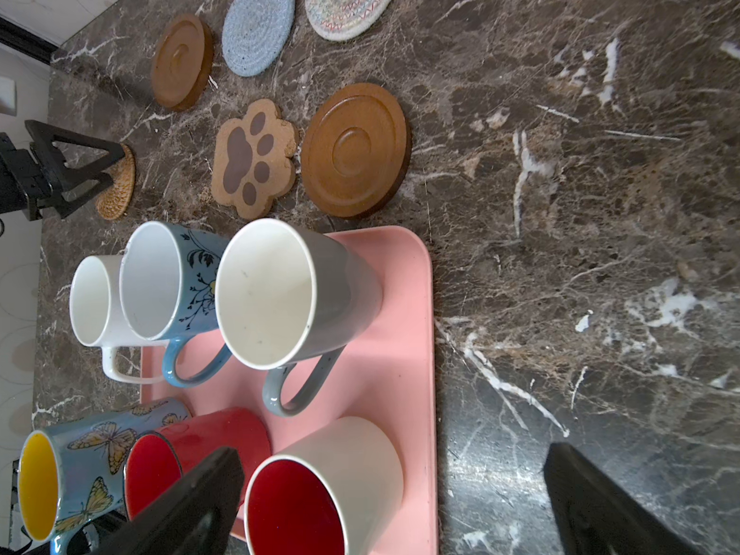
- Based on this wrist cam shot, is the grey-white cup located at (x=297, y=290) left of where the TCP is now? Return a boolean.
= True
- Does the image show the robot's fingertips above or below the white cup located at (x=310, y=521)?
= Above
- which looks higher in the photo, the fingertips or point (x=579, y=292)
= Point (x=579, y=292)
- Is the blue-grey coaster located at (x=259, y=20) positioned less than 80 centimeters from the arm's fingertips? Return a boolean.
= True
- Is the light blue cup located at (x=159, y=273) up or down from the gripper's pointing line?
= down
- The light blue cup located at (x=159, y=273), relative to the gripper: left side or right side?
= left
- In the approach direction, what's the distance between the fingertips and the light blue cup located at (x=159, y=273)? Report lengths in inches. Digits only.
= 7.2
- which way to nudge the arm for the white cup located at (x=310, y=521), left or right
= left
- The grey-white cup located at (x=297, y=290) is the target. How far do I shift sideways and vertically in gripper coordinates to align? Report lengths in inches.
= left by 2.8, down by 1.2
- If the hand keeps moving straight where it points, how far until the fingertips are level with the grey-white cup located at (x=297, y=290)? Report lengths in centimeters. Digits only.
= 15.6
